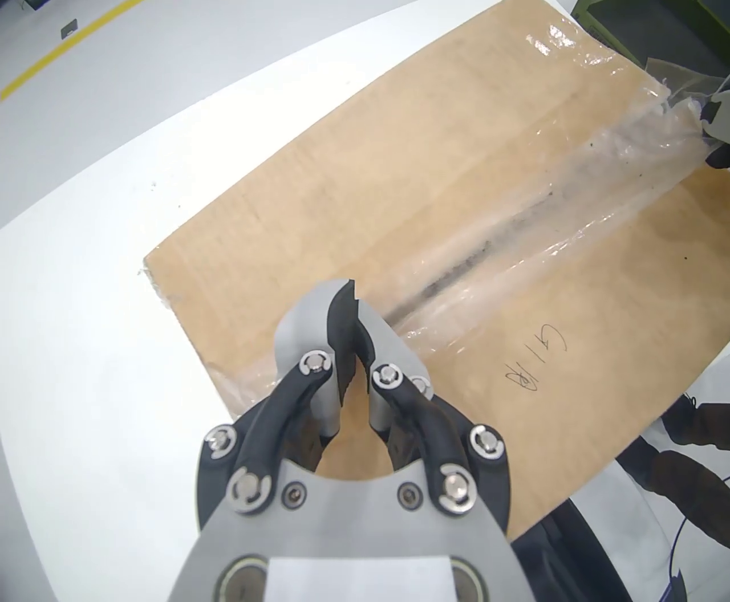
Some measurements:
Input: Estimate the camera's range to the spot at column 617, row 568. Measure in cm. No need to be exact. Spell it out.
Output: Forty-four centimetres.
Input: What's the distance to the spot at column 506, row 506 from the camera position? Measure in cm. No need to be exact. Spell it out.
Output: Six centimetres.
Input: Determine whether the spot at column 161, row 416 or the spot at column 296, row 186 is closer to the camera.
Output: The spot at column 296, row 186.
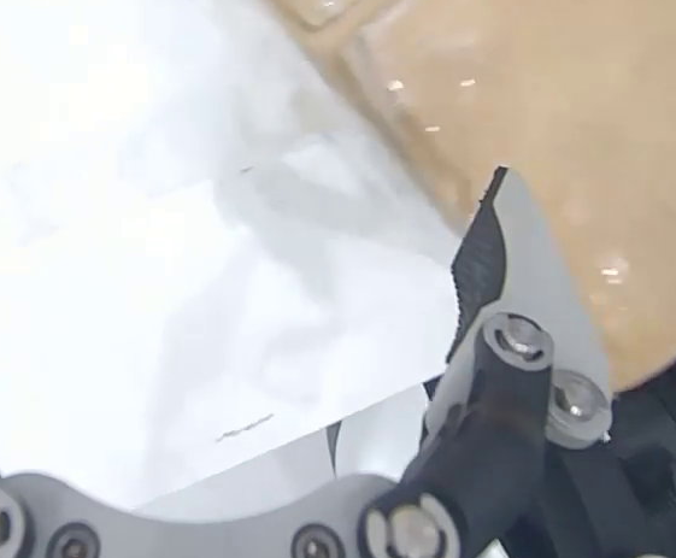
Input: Estimate the camera's range to the spot at column 347, row 276. Measure in cm. No need to be exact. Spell it out.
Output: Thirty-three centimetres.
Input: What's the distance to the spot at column 413, row 154 from the camera position? Measure in cm. No need to be exact. Spell it out.
Output: Fifteen centimetres.
Input: Determine whether the spot at column 277, row 230 or the spot at column 568, row 451 is closer to the camera.
Output: The spot at column 568, row 451.
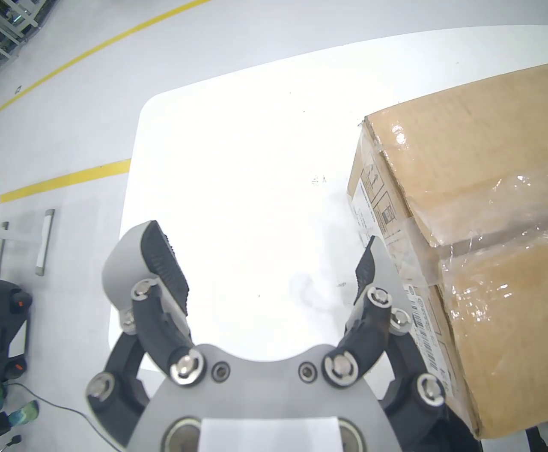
Input: Estimate the camera's range to the spot at column 250, row 199. Measure in cm. No need to be exact. Spell it out.
Output: Thirty-six centimetres.
Input: What's the distance to the spot at column 132, row 123 from the camera position? Measure in cm. No need to be exact. Spell it out.
Output: One hundred thirty-nine centimetres.
Input: Determine whether the spot at column 105, row 237 or the spot at column 485, row 196 is closer to the camera.
Output: The spot at column 485, row 196.
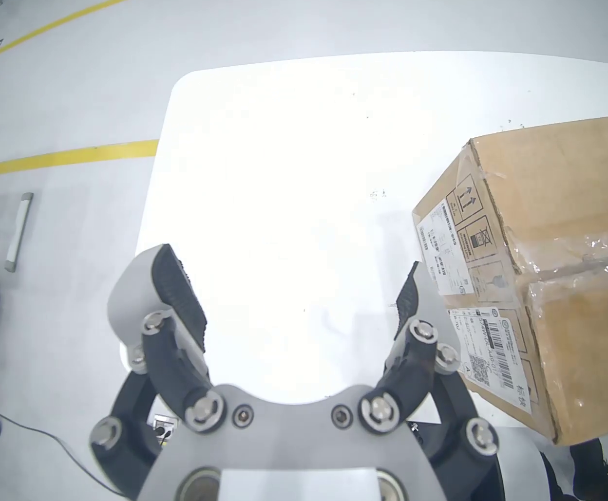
Input: Estimate the camera's range to the spot at column 110, row 90. Measure in cm. No need to be exact. Spell it out.
Output: One hundred thirty-two centimetres.
Input: What's the distance to the spot at column 527, row 407 from the camera position? Measure in cm. No need to be exact. Spell it out.
Output: Sixteen centimetres.
Input: Determine whether the spot at column 131, row 197 or the spot at column 260, row 210 is closer to the camera.
Output: The spot at column 260, row 210.
